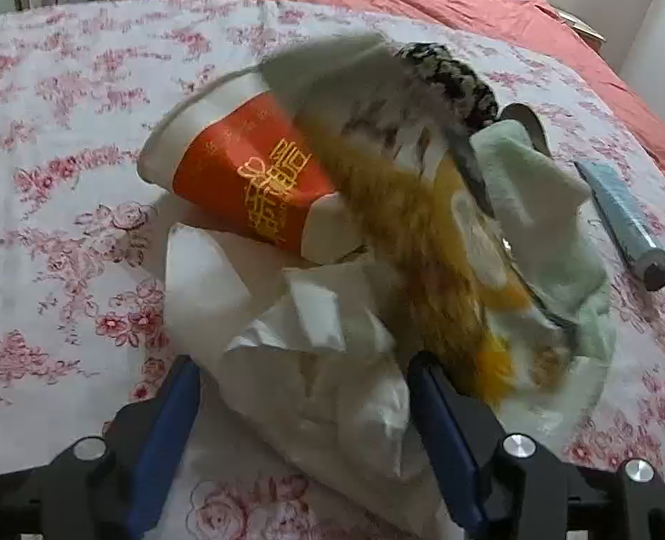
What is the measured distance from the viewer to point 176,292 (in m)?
0.130

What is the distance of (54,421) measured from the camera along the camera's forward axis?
110 mm

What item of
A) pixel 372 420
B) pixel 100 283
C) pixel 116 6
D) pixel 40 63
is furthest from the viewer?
pixel 116 6

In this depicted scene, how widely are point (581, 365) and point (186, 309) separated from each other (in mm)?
131

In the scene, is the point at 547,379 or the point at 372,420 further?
the point at 547,379

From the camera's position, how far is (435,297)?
109mm

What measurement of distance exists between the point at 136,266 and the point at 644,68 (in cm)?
339.2

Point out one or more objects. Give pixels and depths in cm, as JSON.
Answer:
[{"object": "crumpled white tissue", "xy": [308, 384], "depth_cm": 10.9}, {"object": "yellow snack wrapper", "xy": [420, 251], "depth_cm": 10.9}, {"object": "green cloth", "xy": [540, 215], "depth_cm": 14.0}, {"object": "orange paper cup", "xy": [252, 179], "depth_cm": 14.1}]

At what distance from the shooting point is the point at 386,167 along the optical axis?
0.110 metres

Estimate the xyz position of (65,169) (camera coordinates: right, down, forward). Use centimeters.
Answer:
(-12.9, -4.9, 17.8)

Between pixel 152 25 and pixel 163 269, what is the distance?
0.263 metres

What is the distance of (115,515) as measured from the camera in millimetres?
59

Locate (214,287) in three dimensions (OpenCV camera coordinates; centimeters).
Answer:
(-3.7, 0.6, 13.3)

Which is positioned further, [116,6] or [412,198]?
[116,6]

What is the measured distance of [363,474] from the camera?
4.26 inches

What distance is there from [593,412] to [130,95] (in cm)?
28.9

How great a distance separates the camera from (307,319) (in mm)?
107

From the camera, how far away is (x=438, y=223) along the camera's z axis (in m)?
0.109
